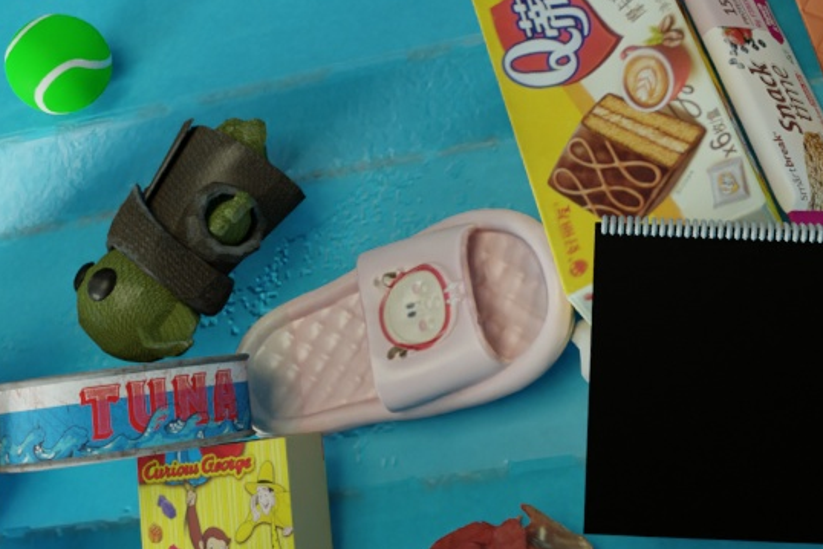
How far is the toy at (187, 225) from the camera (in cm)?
81.1
